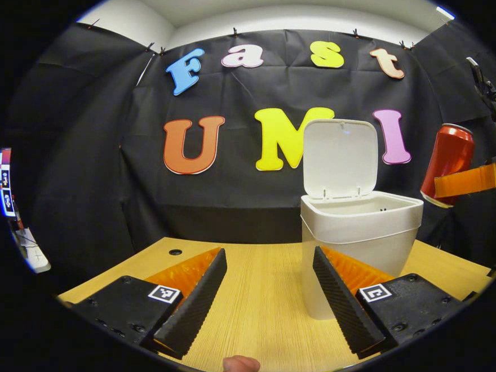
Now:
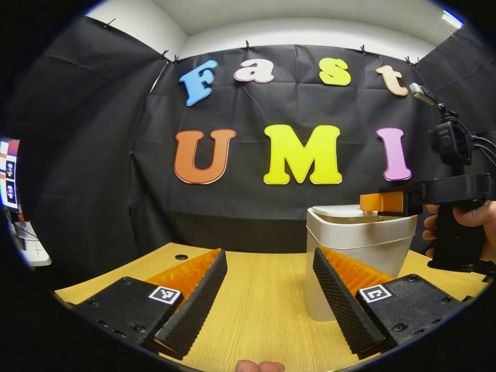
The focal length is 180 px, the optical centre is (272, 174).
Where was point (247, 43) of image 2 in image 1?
[234, 30]
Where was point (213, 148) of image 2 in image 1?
[202, 136]
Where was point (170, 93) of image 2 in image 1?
[157, 84]
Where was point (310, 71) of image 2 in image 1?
[301, 55]
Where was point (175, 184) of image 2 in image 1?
[165, 175]
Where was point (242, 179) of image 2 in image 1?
[233, 167]
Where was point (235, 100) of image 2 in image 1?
[223, 86]
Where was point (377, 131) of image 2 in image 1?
[374, 113]
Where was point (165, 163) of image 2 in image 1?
[155, 155]
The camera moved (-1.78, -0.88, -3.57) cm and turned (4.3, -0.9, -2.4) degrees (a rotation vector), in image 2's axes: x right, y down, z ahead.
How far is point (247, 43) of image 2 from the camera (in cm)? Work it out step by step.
Same point in image 1: (234, 30)
Lens distortion: too large to triangulate
Estimated depth ≈ 81.8 cm
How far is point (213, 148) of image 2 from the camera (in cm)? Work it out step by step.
Same point in image 1: (202, 136)
Lens distortion: too large to triangulate
Estimated depth ≈ 76.3 cm
